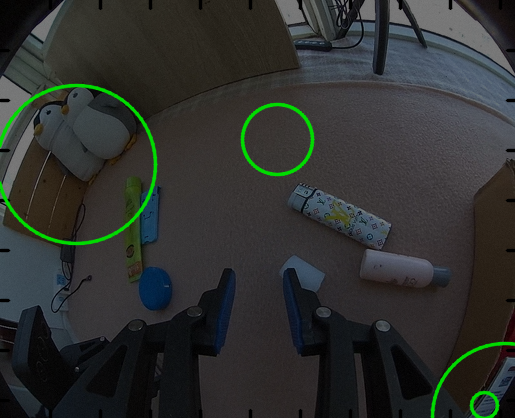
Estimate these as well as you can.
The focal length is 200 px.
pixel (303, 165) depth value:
17.2 cm
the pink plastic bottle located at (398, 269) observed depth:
10.3 cm
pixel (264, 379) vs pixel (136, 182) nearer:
pixel (264, 379)
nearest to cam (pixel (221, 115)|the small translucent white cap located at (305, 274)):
the small translucent white cap located at (305, 274)
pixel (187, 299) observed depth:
18.1 cm
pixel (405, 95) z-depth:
14.5 cm
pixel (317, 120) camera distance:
18.1 cm
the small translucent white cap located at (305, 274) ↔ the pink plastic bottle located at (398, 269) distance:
6.8 cm
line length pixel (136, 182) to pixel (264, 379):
30.1 cm
